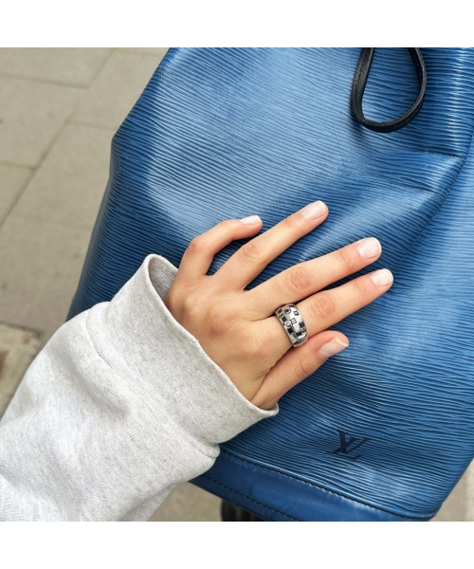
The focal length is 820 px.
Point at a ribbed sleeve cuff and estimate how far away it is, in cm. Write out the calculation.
Location: (172, 357)
Endpoints: (120, 289), (230, 437)
Span in pixels = sqrt((230 - 120)**2 + (437 - 289)**2) = 184 px
True span ~ 10.1 cm
Distance from the camera = focal length * true span / span in pixels = 820 * 10.1 / 184 = 45.0 cm
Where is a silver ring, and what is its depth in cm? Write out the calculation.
Location: (292, 323)
Endpoints: (283, 304), (301, 343)
Span in pixels = sqrt((301 - 283)**2 + (343 - 304)**2) = 43 px
True span ~ 2.3 cm
Distance from the camera = focal length * true span / span in pixels = 820 * 2.3 / 43 = 43.9 cm
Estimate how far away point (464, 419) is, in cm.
44.3
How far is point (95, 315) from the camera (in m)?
0.471
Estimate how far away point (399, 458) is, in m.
0.454
